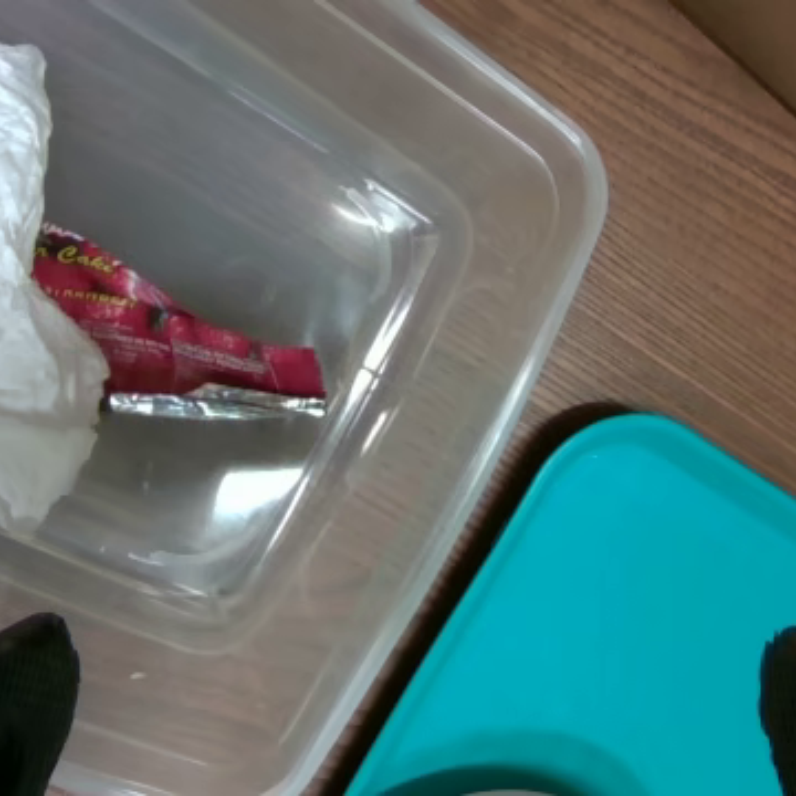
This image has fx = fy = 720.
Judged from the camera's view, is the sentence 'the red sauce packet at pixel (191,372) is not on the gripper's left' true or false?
False
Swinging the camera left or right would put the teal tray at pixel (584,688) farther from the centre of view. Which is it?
Left
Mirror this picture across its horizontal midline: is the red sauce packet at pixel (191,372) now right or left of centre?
Left
